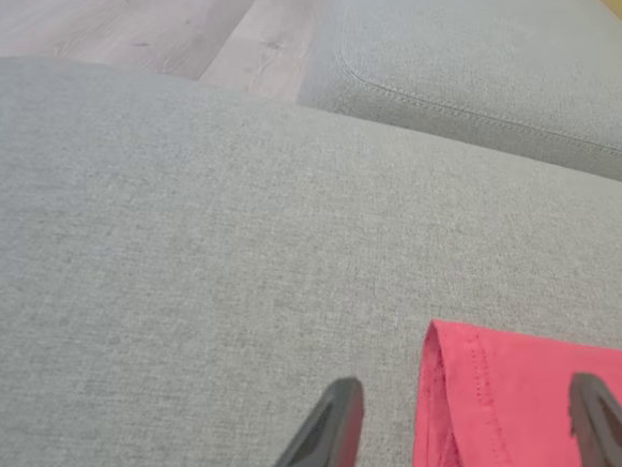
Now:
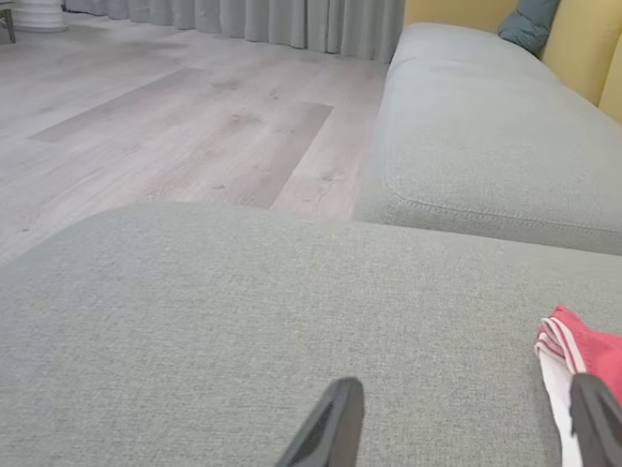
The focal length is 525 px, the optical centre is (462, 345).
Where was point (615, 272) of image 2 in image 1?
[620, 205]
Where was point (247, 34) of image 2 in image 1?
out of view
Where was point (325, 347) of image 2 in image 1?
[240, 297]
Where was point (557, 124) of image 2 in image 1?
[549, 6]
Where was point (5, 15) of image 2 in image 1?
out of view
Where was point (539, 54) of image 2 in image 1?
out of view
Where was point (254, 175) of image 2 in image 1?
[185, 32]
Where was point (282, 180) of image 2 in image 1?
[219, 42]
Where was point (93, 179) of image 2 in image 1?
out of view
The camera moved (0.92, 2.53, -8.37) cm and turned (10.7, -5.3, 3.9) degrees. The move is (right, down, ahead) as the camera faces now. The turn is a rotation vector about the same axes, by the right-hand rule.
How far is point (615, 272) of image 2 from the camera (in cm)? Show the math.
In image 1: (620, 205)
Lens distortion: small
With the camera's turn undone = (620, 205) rotated by (-10.7, 5.3, -3.9) degrees = (662, 291)
Shift in x = 662 - 615 = 47 px
Pixels from centre = 662 - 462 = 200 px
Depth = (focal length * move right - pixels from centre * move ahead) / shift = (525 * 0.92 - 200 * (-8.37)) / 47 = (483 - (-1674)) / 47 = 2157 / 47 = 45.9 cm
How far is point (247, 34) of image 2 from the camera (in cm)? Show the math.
In image 1: out of view, so can't triangulate
Depth by eye ~ 333.7 cm
